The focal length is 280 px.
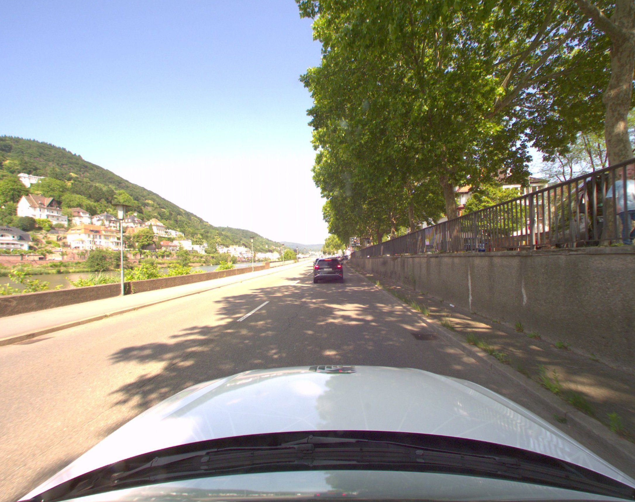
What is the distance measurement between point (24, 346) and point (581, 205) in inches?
394

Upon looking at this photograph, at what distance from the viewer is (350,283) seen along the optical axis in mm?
16185

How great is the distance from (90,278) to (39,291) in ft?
9.09

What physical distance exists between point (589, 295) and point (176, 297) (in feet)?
44.0

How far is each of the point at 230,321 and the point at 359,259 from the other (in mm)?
31069

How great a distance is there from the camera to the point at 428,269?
9903 mm

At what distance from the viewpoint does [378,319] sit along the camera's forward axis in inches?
272

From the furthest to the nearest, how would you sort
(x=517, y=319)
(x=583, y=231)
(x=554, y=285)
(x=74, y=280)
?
(x=74, y=280) → (x=517, y=319) → (x=554, y=285) → (x=583, y=231)

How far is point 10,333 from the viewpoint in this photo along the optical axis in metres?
6.57

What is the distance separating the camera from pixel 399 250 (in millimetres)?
15043

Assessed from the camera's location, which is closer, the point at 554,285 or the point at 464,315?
the point at 554,285

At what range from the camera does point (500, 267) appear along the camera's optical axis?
5539 millimetres

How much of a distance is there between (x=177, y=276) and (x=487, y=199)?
37910 millimetres

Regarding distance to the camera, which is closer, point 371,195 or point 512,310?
point 512,310

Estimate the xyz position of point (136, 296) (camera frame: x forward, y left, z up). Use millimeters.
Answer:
(13278, 8255, -2043)

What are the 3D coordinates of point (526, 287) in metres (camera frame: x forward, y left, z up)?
(4.78, -3.64, -0.63)

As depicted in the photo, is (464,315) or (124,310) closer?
(464,315)

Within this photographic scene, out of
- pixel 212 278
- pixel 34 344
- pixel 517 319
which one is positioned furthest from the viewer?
pixel 212 278

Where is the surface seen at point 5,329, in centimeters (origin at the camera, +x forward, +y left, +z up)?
(714, 755, -188)

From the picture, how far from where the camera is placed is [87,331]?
22.7ft

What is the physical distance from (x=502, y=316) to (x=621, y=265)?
2.58 meters

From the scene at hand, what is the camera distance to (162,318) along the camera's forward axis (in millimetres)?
8100

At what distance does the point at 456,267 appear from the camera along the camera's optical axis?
7.59 meters
